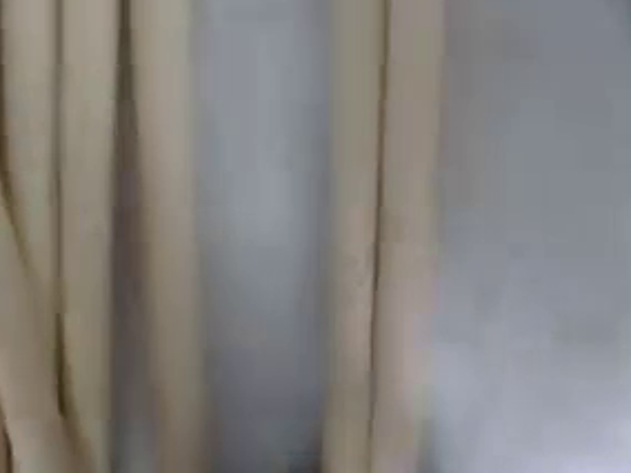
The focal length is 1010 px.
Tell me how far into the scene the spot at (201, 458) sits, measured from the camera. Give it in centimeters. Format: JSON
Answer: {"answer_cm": 14.4}
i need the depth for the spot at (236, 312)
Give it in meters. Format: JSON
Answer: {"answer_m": 0.142}
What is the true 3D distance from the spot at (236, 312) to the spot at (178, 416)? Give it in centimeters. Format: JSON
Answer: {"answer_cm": 1.7}
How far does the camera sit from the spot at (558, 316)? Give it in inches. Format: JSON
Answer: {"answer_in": 5.5}
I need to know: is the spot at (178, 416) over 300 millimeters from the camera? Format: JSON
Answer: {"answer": false}
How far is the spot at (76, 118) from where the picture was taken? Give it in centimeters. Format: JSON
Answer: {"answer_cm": 13.2}
